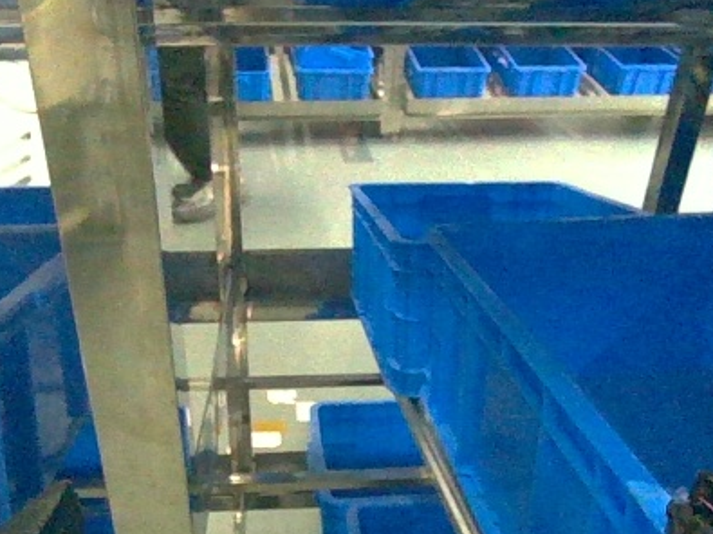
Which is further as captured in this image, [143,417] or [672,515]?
[143,417]

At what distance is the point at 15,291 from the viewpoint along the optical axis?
475 mm

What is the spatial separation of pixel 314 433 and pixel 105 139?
940 millimetres

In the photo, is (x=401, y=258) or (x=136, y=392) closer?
(x=136, y=392)

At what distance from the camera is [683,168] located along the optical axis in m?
1.060

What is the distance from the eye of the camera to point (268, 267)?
3.582 feet

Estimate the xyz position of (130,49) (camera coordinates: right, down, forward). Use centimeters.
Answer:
(-7.6, -7.3, 24.9)

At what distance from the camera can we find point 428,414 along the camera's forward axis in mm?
681

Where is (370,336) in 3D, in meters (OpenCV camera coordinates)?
(0.016, 0.081, 0.837)

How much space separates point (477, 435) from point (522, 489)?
0.100 metres

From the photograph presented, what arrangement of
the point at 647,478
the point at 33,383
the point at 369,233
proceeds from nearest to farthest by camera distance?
the point at 647,478 → the point at 33,383 → the point at 369,233

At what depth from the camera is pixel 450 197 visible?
1.099m

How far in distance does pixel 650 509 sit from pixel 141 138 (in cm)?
23.5

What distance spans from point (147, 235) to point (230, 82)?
0.746m

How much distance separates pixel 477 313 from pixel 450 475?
166mm

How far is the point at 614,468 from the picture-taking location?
1.000 feet

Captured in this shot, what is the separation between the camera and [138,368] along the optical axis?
0.299 metres

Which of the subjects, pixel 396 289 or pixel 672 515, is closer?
pixel 672 515

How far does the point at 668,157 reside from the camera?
3.523 feet

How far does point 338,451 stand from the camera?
1.132 meters

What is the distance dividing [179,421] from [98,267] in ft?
0.259

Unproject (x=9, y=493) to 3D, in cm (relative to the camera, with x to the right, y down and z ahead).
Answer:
(-22.5, 14.7, 45.3)

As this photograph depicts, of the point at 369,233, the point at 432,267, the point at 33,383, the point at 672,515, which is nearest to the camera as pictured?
the point at 672,515
